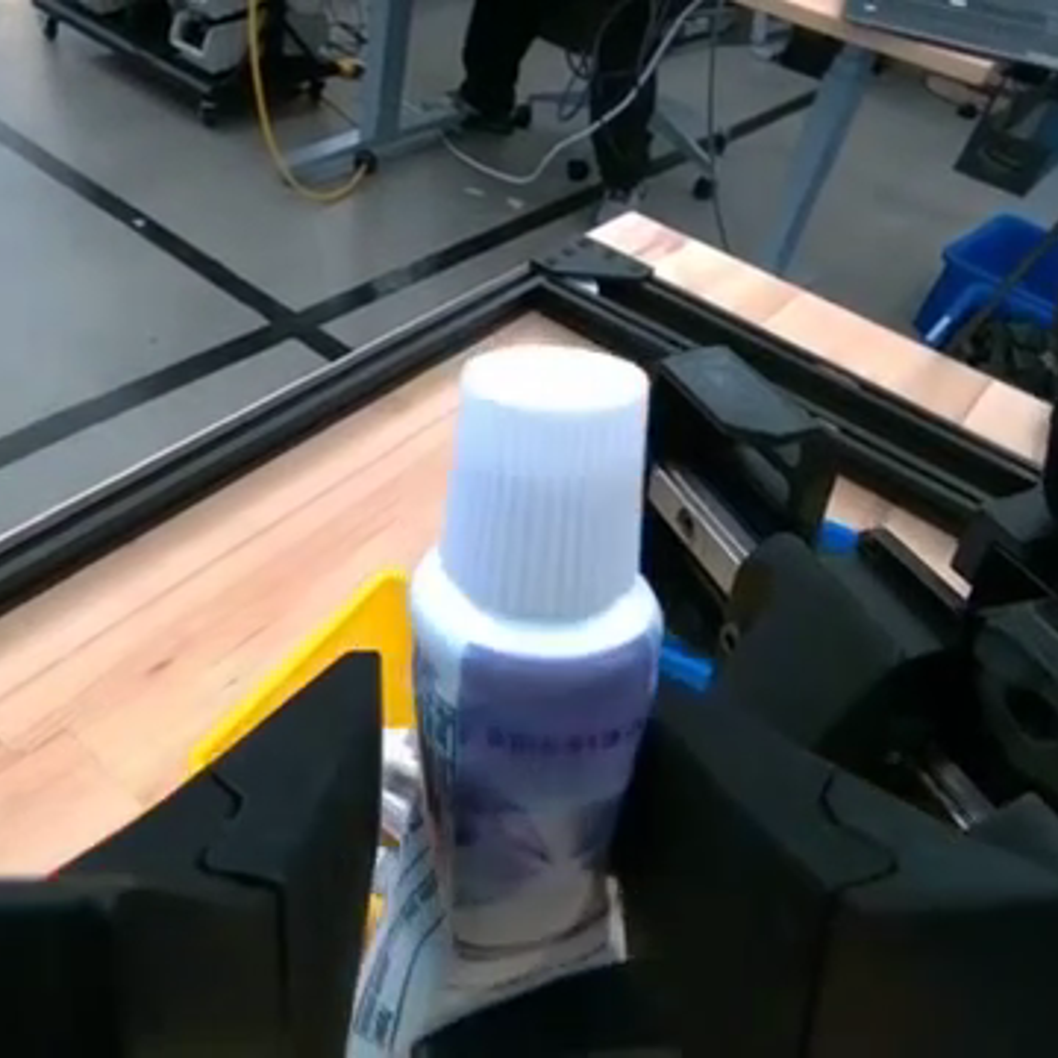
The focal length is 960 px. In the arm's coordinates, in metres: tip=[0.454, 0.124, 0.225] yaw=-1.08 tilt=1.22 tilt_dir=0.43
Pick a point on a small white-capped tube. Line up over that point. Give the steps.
Small white-capped tube: pixel (533, 692)
Going straight down, the gripper lands at: (495, 703)
Error right in the picture ≈ -0.004 m
Error up in the picture ≈ -0.020 m
Picture right, in the arm's axes = (cos(yaw), sin(yaw)) = (cos(-1.08), sin(-1.08)) = (0.471, -0.882)
Picture up, in the arm's axes = (-sin(yaw), cos(yaw)) = (0.882, 0.471)
Move = error right × picture right + error up × picture up = -0.004 × (0.471, -0.882) + (-0.020) × (0.882, 0.471) = (-0.020, -0.006) m
Target = tip + move = (0.454, 0.124) + (-0.020, -0.006) = (0.434, 0.118) m
Length of the move = √((-0.020)² + (-0.006)²) = 0.021 m
Lined up before the move (within 0.02 m)? 0.021 ≥ 0.02, so no
